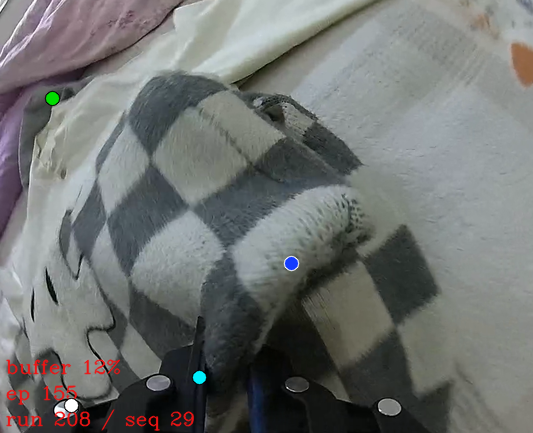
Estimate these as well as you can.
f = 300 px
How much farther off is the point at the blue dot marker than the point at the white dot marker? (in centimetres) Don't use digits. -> Four centimetres
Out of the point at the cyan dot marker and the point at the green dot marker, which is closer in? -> The point at the cyan dot marker
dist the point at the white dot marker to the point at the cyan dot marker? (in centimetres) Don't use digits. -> Four centimetres
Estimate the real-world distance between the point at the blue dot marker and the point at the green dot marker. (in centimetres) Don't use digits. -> Sixty-one centimetres
